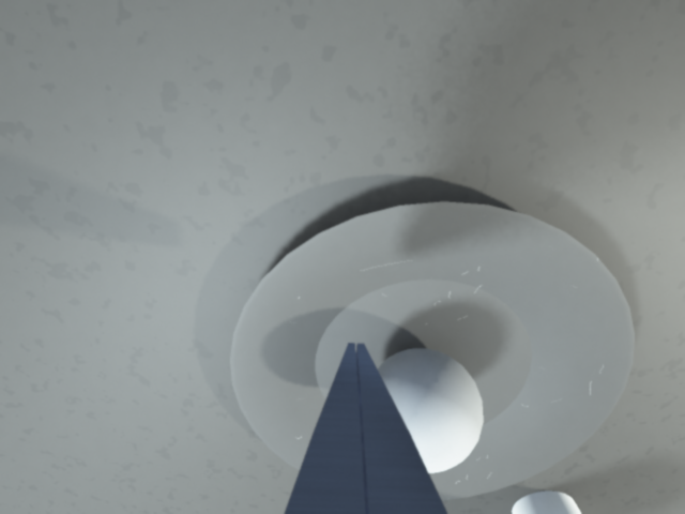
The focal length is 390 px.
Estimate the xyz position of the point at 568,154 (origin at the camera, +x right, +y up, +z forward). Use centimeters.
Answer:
(11.2, 5.1, 19.1)

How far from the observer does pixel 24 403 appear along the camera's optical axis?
0.291m

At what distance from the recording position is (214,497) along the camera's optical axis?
0.339m

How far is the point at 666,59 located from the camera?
17.1 cm

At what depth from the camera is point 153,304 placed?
243 millimetres

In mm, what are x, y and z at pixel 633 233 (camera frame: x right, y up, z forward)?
(158, 13, 210)

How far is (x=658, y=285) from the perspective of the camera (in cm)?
22.4

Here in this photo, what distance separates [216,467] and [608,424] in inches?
11.96

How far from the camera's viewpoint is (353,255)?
20.7cm

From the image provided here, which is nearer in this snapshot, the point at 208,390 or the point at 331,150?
the point at 331,150

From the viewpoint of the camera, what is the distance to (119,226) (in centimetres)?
21.9

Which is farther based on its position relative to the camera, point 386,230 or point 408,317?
point 408,317

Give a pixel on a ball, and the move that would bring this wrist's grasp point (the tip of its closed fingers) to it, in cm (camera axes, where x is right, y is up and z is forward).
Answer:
(435, 405), offset (4.1, -3.1, 2.2)

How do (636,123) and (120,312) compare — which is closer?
(636,123)

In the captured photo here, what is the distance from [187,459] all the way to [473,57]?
0.346 metres

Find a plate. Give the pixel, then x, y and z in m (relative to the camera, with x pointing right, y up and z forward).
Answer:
(456, 303), at (0.068, -0.028, 0.230)

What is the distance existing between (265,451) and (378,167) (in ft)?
0.792

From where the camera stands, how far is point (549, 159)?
19.3 cm

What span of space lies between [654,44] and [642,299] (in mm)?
139
